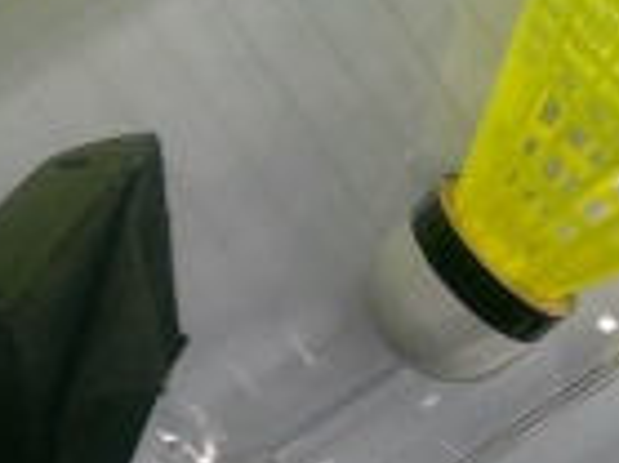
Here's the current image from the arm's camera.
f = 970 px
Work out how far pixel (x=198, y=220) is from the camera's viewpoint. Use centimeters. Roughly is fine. About 16cm.
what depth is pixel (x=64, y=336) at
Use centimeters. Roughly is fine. Close to 8cm.
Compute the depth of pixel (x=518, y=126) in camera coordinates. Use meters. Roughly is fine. Somewhere near 0.13m.
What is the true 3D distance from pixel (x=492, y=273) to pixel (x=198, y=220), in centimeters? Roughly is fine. Roughly 5cm.
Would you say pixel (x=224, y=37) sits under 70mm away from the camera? No.
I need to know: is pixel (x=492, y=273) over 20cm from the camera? No.
